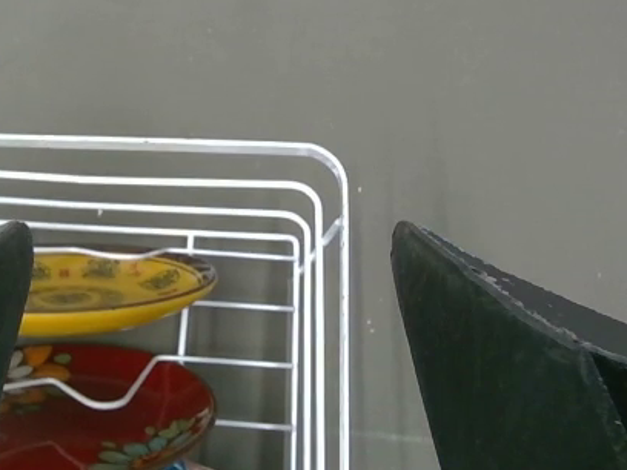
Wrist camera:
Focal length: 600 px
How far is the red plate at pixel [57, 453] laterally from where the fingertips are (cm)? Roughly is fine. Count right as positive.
-6
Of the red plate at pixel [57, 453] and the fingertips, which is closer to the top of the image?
the fingertips
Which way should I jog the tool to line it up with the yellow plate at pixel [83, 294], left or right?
left
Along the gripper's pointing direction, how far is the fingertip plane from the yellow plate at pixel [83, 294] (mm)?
47
